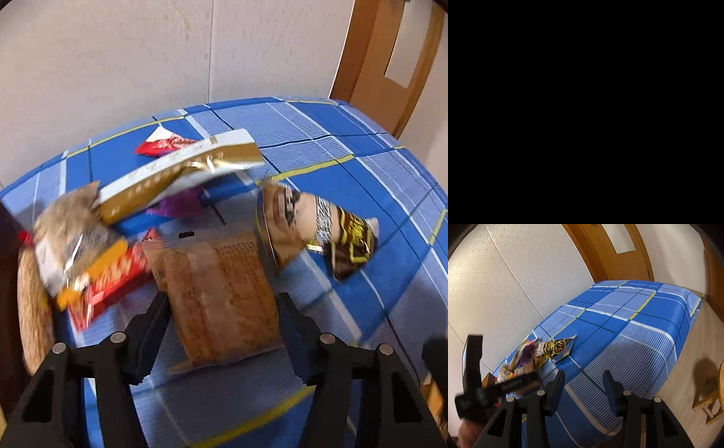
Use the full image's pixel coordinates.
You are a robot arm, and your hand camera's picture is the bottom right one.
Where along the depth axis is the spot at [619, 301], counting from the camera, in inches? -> Approximately 10.5 in.
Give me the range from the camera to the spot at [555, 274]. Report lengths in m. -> Approximately 0.408 m.
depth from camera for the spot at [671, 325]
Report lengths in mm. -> Approximately 145 mm.
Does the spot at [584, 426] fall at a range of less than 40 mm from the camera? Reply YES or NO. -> NO.
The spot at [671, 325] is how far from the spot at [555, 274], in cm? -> Approximately 49.6 cm.
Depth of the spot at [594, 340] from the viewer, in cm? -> Approximately 20.5 cm.
